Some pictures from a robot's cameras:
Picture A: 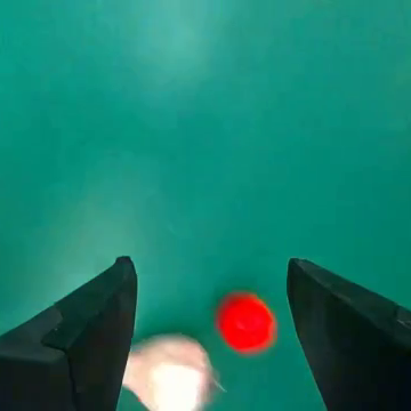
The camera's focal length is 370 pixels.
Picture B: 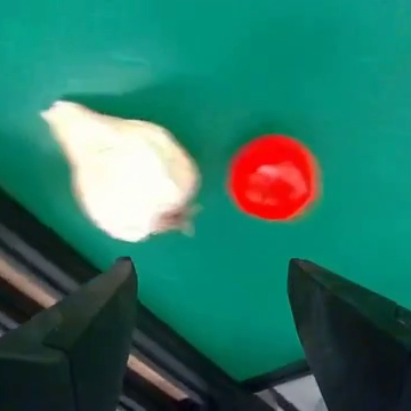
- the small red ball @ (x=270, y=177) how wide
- 3.2 cm
